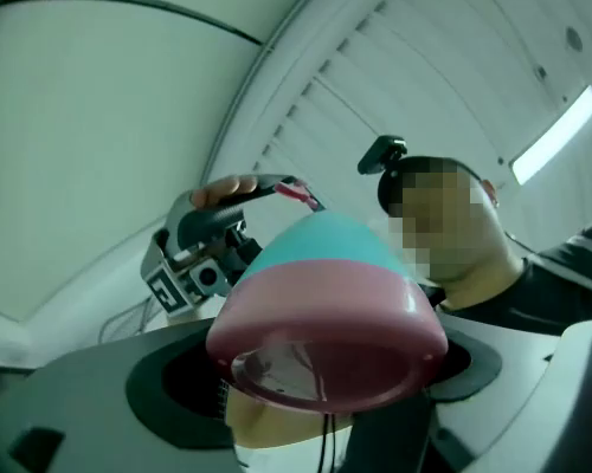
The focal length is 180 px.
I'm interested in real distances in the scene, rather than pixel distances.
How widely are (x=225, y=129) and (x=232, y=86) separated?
40.8cm

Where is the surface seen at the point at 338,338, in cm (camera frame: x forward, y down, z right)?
(6.5, 4.1, 1.6)

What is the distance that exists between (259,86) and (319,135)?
0.667m

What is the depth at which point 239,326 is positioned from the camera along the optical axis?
0.243 feet

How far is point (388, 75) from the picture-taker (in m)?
1.000

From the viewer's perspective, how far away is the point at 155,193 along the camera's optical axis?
1.407 metres

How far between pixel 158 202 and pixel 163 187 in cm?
19.1

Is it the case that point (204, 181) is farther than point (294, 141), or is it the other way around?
point (204, 181)

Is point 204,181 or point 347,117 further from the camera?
point 204,181

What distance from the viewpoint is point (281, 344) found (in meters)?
0.071

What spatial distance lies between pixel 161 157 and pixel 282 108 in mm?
1106

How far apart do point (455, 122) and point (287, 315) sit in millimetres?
1814

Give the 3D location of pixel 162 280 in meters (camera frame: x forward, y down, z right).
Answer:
(0.171, 0.048, -0.143)

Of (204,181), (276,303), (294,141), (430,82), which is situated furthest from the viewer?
(204,181)

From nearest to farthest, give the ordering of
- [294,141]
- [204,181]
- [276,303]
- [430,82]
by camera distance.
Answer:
[276,303] < [430,82] < [294,141] < [204,181]

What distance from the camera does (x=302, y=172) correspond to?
1776mm

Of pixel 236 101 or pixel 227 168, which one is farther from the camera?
pixel 227 168

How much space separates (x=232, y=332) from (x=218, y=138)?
1876mm

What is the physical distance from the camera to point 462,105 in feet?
2.806

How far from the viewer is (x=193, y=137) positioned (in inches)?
50.67

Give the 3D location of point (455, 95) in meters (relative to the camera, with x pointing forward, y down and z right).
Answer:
(0.841, -1.125, 1.219)

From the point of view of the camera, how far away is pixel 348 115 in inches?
51.79

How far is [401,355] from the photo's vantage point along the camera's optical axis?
0.212ft
